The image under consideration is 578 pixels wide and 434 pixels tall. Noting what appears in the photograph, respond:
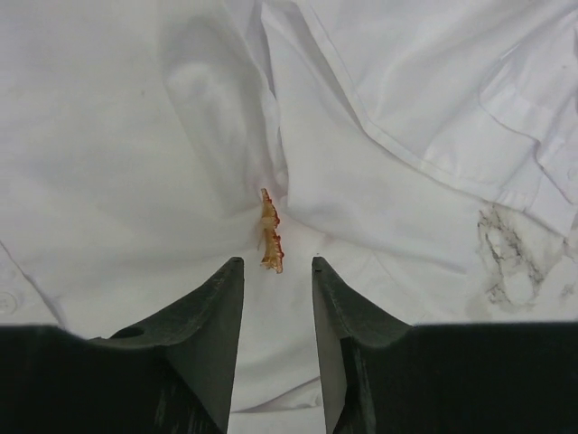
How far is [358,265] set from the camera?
25.5 cm

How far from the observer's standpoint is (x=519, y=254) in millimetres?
297

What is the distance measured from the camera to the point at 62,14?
16.8 centimetres

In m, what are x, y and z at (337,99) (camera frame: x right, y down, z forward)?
(0.027, -0.071, 0.209)

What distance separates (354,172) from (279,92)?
6.9cm

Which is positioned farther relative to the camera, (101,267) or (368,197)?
(368,197)

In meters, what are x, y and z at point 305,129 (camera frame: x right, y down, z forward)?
(0.008, -0.051, 0.204)

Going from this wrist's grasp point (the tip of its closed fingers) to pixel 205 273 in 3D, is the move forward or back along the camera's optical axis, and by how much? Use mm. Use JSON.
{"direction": "forward", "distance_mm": 57}

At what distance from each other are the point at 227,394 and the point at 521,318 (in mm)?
311

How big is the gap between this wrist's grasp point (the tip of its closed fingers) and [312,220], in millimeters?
80

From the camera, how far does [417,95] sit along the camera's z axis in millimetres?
228

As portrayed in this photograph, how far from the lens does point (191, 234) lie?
0.199 meters

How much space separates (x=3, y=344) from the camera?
33 millimetres

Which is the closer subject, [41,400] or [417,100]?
[41,400]

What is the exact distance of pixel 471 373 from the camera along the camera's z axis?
3.1cm

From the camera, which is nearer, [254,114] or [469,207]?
[254,114]

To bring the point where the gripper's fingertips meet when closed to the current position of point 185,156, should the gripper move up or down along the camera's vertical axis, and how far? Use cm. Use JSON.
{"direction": "up", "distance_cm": 5.3}

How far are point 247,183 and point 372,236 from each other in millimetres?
102

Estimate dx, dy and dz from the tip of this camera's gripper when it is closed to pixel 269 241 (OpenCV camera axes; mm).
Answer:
(-7, -6, 67)

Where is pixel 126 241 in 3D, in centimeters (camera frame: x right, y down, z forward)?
(-9.1, 1.3, 19.5)

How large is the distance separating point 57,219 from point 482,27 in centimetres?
28.7

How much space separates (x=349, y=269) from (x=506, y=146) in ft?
0.492

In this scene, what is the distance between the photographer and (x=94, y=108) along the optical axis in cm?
17.9

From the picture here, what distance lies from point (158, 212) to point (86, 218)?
0.037 m

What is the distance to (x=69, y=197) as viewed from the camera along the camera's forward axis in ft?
0.612

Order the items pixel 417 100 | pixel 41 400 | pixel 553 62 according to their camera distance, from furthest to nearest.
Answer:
pixel 553 62
pixel 417 100
pixel 41 400

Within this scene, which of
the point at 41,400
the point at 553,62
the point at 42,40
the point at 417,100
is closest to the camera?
the point at 41,400
